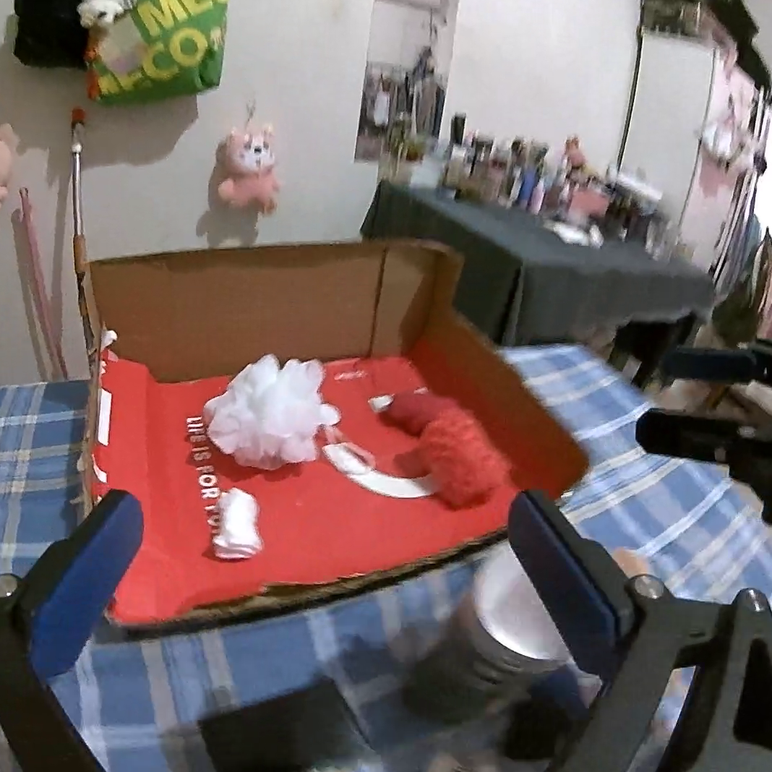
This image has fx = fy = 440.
Input: What gripper opening do I need for the white pouf @ 266,415 (centimetres)? Return JSON.
Output: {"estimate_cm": 9.3}
Input: Need to know the nearer one: the white pouf @ 266,415 or the red-lined box @ 250,305. Return JSON.
Output: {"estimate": "white pouf"}
